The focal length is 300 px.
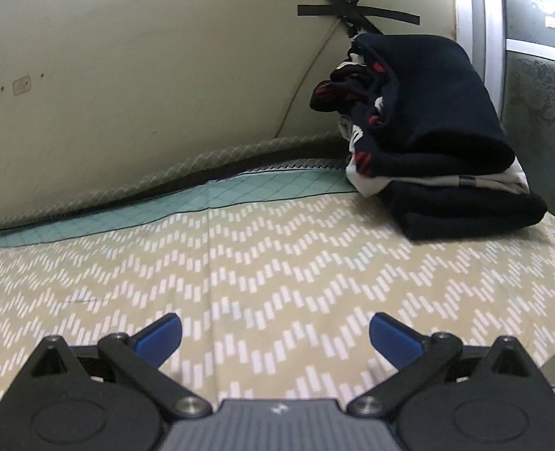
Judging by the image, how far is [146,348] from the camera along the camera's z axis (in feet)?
0.327

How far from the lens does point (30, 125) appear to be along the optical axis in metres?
0.330

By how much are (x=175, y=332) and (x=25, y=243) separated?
0.330m

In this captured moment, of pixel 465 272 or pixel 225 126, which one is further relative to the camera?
pixel 225 126

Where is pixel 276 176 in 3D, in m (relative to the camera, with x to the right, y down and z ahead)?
(-0.002, -0.065, 0.392)

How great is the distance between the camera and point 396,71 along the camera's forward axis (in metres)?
0.264

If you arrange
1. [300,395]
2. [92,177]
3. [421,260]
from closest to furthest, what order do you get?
[300,395]
[421,260]
[92,177]

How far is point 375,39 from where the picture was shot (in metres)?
0.275

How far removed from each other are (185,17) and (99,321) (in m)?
0.380

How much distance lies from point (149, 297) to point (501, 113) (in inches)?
21.98

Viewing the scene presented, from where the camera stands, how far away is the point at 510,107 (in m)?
0.354

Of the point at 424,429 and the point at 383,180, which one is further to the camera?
the point at 383,180

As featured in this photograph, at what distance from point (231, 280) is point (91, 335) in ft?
0.374

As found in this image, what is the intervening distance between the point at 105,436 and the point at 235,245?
8.76 inches

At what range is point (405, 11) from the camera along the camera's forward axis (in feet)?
1.212

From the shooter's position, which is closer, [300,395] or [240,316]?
[300,395]

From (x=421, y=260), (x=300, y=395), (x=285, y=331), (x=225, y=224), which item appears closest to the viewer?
(x=300, y=395)

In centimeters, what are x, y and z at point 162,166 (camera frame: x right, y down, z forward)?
(-17.0, -8.9, 42.0)

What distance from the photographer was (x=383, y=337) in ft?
0.381

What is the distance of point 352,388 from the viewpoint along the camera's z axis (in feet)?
0.444

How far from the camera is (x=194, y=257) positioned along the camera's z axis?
0.249 m

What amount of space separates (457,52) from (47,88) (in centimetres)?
54.4

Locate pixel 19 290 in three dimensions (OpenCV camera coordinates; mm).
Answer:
(-257, 60, 212)
